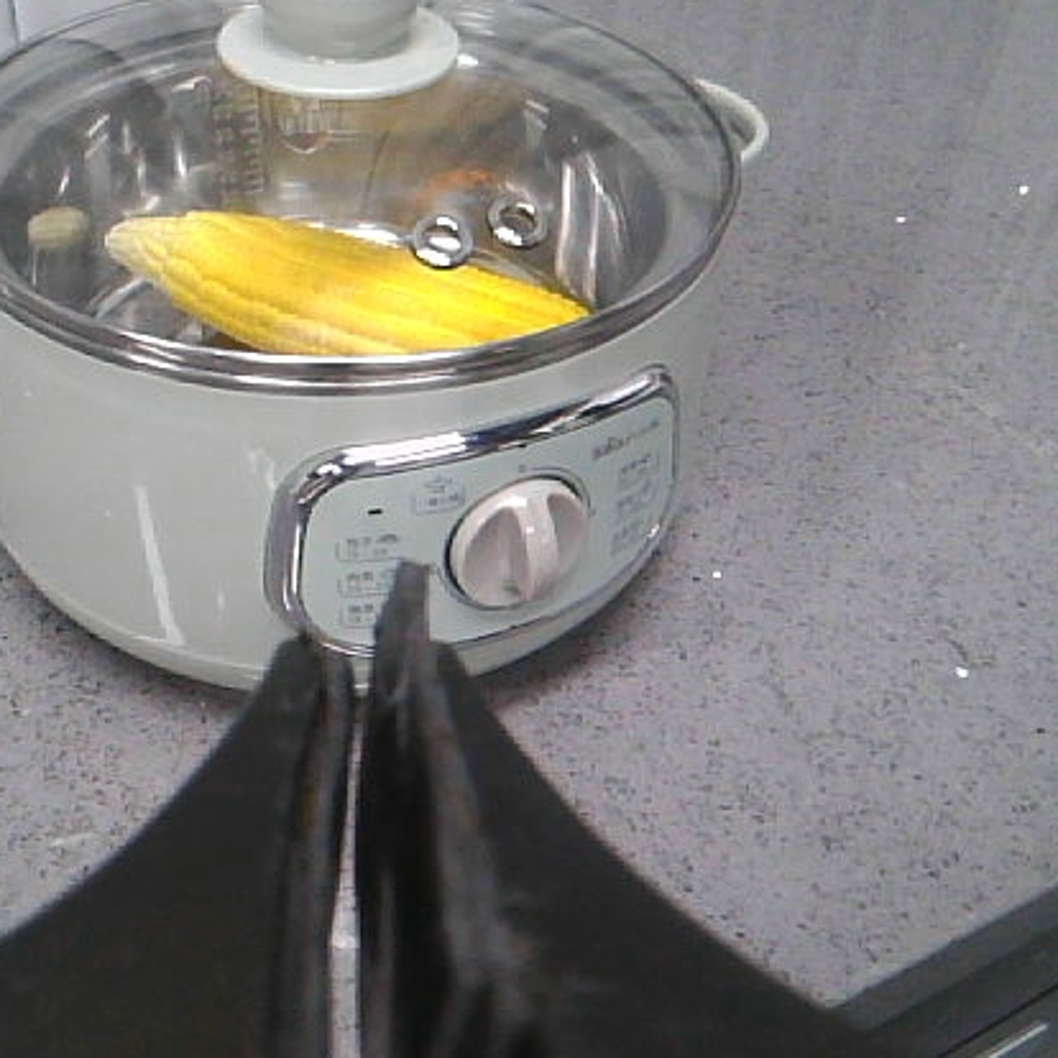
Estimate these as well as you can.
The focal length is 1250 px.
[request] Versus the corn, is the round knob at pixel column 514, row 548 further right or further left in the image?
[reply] right
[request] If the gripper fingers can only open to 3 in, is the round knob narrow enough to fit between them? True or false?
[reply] true
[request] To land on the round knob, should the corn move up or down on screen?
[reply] down
